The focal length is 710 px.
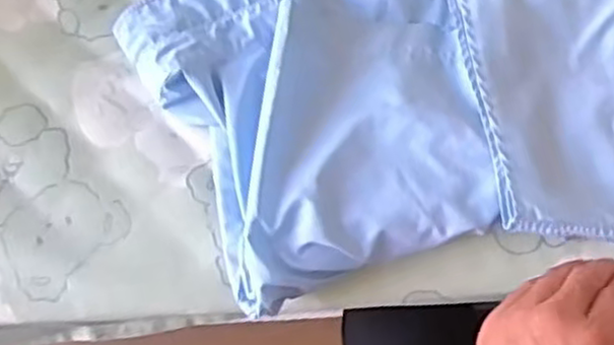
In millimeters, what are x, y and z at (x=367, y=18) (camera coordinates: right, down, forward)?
(47, -119, 552)

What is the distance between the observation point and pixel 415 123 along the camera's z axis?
1.654 feet

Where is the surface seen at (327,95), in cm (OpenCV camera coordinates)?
(1.6, -5.6, 52.8)

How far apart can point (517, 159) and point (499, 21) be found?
0.112 metres

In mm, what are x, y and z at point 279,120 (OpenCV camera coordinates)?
(-17, -37, 514)

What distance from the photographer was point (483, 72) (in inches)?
19.78

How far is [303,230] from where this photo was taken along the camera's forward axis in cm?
50.1

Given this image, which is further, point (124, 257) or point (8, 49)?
point (8, 49)

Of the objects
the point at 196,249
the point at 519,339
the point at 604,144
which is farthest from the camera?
the point at 196,249

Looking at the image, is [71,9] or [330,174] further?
[71,9]

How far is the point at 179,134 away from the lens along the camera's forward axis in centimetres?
60.1

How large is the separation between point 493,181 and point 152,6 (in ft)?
0.951

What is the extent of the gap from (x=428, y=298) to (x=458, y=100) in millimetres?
145

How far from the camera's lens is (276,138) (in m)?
0.513

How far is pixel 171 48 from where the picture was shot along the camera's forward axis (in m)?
0.556

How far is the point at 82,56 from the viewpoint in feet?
2.105

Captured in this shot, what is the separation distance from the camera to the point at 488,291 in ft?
1.662

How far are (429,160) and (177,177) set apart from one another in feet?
0.656

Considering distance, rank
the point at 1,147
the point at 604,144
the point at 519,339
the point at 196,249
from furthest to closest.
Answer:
1. the point at 1,147
2. the point at 196,249
3. the point at 604,144
4. the point at 519,339

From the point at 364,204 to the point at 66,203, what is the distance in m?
0.239

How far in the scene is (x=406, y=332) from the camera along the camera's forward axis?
589mm

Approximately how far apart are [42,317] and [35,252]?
0.047m
